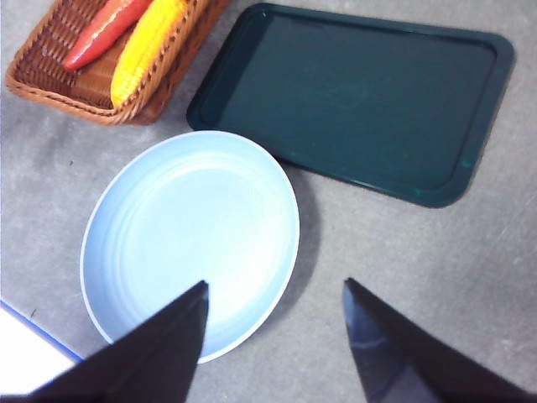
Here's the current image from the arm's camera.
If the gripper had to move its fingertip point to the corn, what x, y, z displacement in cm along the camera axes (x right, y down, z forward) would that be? (-12.2, -16.9, 22.8)
